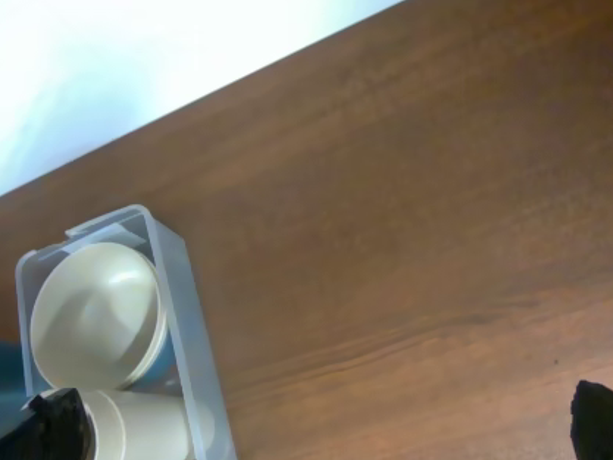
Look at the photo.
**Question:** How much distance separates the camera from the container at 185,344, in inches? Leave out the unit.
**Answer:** 19.6

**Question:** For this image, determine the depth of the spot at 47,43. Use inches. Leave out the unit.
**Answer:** 21.4

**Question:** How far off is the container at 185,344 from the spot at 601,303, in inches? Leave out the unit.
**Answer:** 16.6

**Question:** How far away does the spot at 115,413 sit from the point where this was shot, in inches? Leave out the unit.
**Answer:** 14.6

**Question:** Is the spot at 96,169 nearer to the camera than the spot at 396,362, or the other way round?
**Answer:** spot at 396,362

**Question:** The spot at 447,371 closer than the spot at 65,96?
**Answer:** yes

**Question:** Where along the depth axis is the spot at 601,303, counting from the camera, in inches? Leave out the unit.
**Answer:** 18.1

